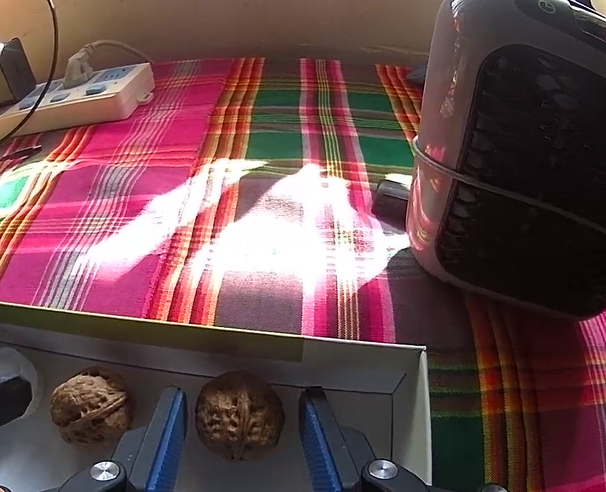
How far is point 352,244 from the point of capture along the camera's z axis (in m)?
0.185

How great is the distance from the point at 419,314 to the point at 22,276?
0.652ft

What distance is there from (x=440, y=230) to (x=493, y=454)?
0.289 feet

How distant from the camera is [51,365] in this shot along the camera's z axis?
0.427 feet

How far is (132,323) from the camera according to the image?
0.367 feet

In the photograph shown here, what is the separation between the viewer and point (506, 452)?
0.118 metres

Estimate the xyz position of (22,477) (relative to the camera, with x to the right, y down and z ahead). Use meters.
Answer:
(-0.104, 0.086, 0.096)

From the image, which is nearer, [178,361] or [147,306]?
[178,361]

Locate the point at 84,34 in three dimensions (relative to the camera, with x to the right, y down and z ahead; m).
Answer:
(-0.249, -0.274, 0.365)

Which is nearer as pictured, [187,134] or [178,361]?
[178,361]

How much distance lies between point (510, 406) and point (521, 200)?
0.080m

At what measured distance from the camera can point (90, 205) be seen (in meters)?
0.205

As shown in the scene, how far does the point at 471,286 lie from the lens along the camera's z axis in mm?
155

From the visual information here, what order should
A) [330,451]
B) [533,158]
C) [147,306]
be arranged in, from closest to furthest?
[330,451]
[533,158]
[147,306]

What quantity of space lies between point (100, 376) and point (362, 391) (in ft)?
0.302

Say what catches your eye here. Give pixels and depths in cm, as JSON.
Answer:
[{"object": "black charger", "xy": [9, 73], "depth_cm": 26.5}]

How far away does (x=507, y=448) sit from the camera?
4.68 inches

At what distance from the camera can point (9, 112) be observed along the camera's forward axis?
273 millimetres
